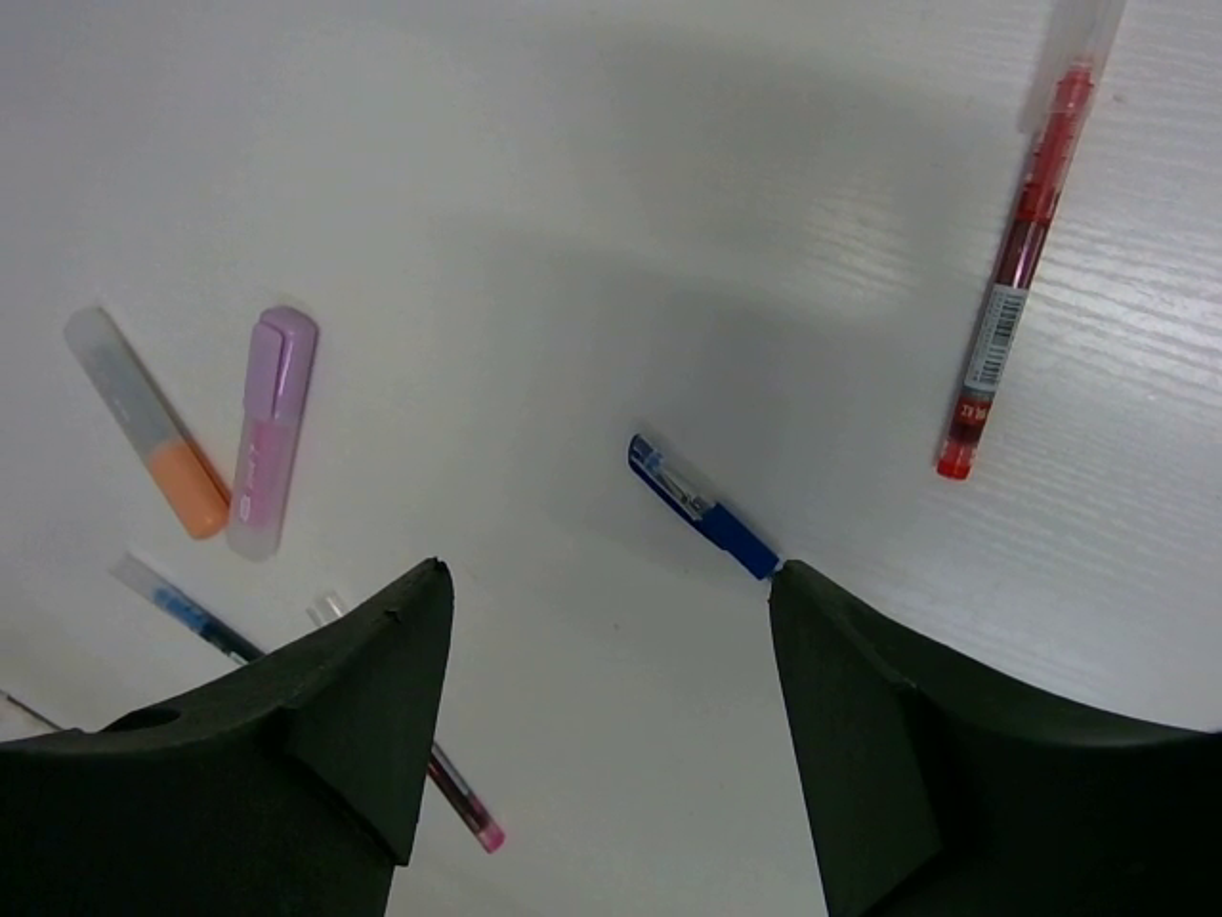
Q: Using screen coordinates where y increases downward, is the dy needed to move a cursor from the red pen at <1089, 37> to the blue pen at <652, 467> positive or negative?
A: positive
B: negative
A: A: positive
Q: To close the gap between the lilac marker at <287, 335> and the red pen at <1089, 37> by moving only the lilac marker at <287, 335>, which way should the arm slide it in the image, left or right?
A: left
B: right
A: B: right
Q: If I want to set a napkin beside the blue pen at <652, 467> on the side away from the lilac marker at <287, 335>, which side of the blue pen at <652, 467> is that in the image, right or left?
A: left
B: right
A: B: right
Q: After a quarter turn clockwise of the image, which of the red pen at <1089, 37> or the lilac marker at <287, 335> lies closer to the left edge?
A: the lilac marker
B: the red pen
A: A: the lilac marker
Q: Would the camera flash's light be stronger by the time it reached the lilac marker at <287, 335> than at the red pen at <1089, 37>?
A: no
B: yes
A: A: no
Q: If the red pen at <1089, 37> were spun around to face directly away from the blue pen at <652, 467>, which side of the picture would it be facing, left or right?
A: left
B: right
A: B: right
